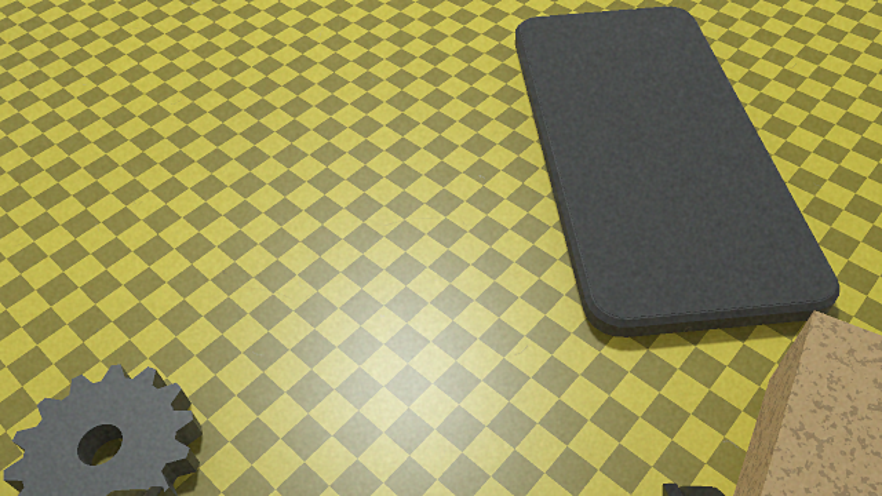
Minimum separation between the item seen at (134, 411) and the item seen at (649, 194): 4.2 inches
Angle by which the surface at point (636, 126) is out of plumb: 90°
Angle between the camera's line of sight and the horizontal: 51°
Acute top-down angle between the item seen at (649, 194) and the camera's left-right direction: 85°
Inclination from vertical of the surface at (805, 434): 90°
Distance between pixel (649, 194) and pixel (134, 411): 6.2 inches
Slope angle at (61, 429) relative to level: 0°
